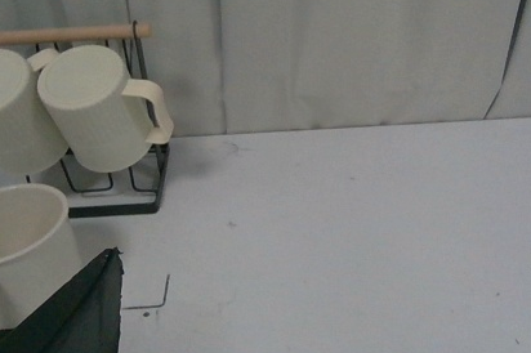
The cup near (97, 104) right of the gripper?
nope
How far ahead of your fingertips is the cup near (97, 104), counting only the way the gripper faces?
In the gripper's forward direction, the gap from the tips to the cup near (97, 104) measures 29.7 cm.
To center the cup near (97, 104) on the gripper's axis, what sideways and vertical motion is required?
The alignment correction needed for the cup near (97, 104) in gripper coordinates is 14.9 cm to the left and 11.7 cm down.
